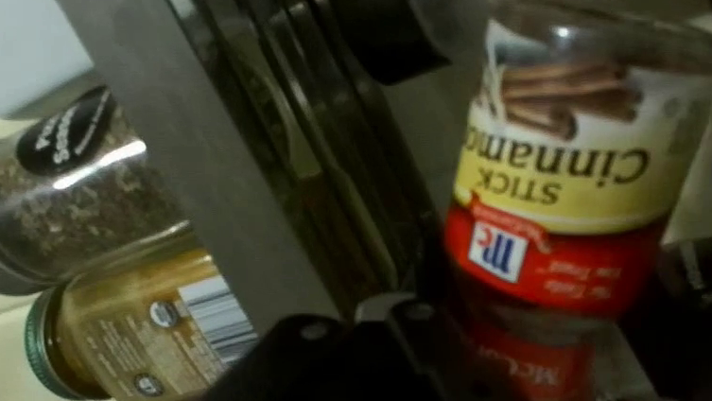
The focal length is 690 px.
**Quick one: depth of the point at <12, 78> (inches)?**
About 7.9 inches.

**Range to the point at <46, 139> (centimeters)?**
The camera is 18.0 centimeters from the point at <46, 139>.

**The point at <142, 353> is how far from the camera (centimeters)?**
Close to 20.5 centimeters.

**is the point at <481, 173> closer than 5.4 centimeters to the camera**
no

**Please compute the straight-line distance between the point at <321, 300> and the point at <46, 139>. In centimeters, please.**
I'd say 8.0 centimeters.

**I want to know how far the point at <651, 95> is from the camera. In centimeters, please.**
11.2 centimeters from the camera.

